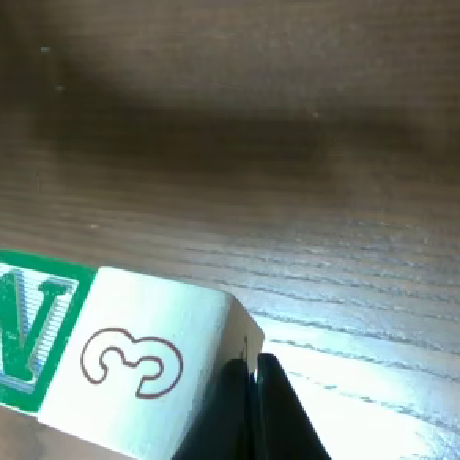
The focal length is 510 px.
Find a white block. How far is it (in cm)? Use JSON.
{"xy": [164, 330], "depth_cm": 9.1}
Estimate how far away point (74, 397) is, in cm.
8.8
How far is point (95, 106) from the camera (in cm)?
20.2
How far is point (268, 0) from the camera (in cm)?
17.6
